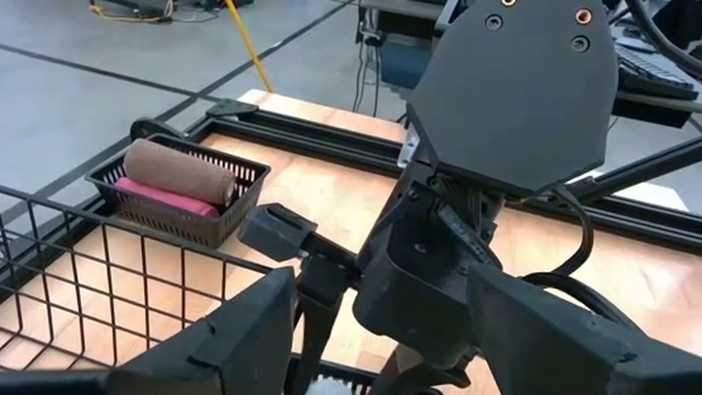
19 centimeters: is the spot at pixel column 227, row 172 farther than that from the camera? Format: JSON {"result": true}
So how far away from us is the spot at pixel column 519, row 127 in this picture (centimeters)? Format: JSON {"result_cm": 12.9}
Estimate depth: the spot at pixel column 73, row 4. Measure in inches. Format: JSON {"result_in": 154.1}
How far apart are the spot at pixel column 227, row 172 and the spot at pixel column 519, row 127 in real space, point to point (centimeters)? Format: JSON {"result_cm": 33.1}
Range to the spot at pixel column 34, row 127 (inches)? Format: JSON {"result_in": 85.8}
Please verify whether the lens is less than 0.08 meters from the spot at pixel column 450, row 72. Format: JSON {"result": false}
